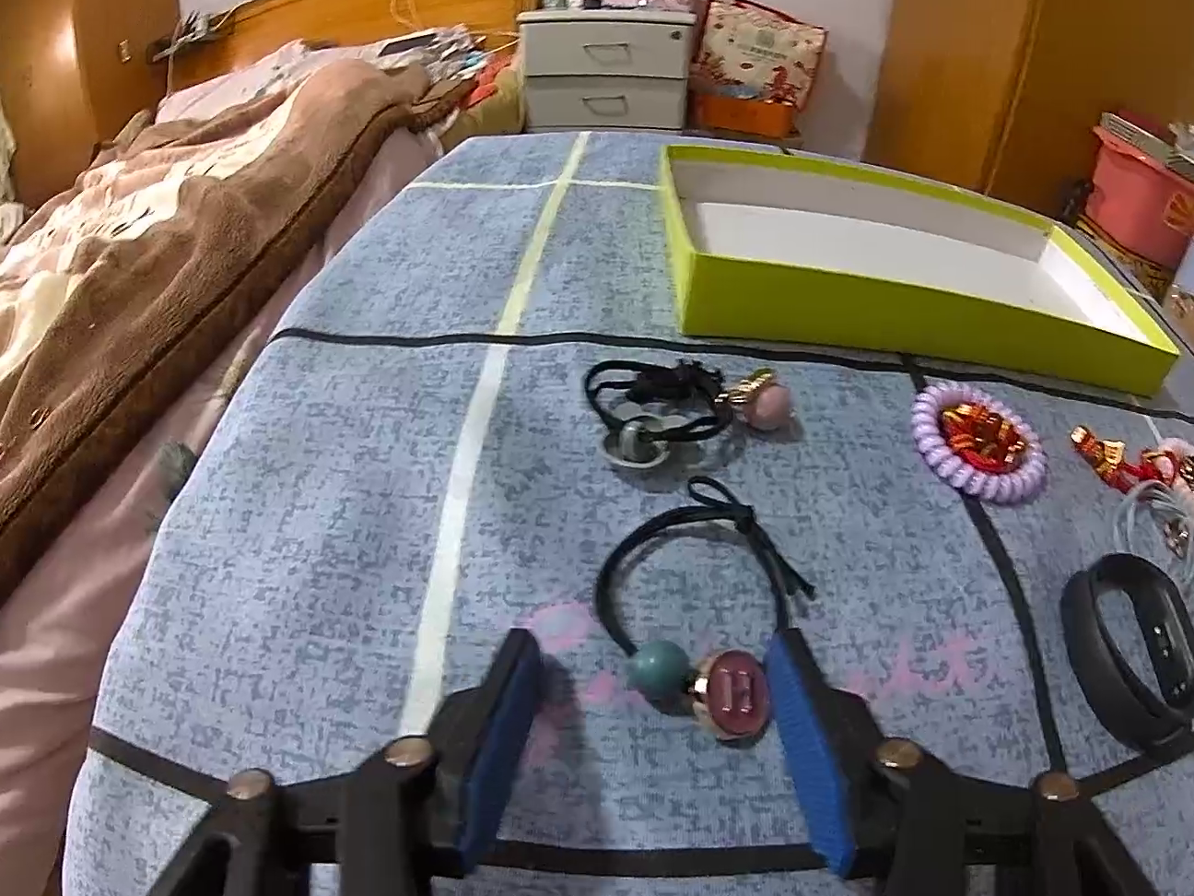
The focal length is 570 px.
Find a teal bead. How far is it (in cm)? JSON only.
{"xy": [657, 667], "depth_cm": 11.6}
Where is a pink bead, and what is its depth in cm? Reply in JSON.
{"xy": [769, 414], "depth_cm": 16.5}
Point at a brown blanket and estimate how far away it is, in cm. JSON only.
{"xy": [191, 280], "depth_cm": 33.8}
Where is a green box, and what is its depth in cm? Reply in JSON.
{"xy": [785, 247], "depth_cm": 25.5}
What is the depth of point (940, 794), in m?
0.065
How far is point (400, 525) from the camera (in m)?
0.139
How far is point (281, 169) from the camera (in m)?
0.500
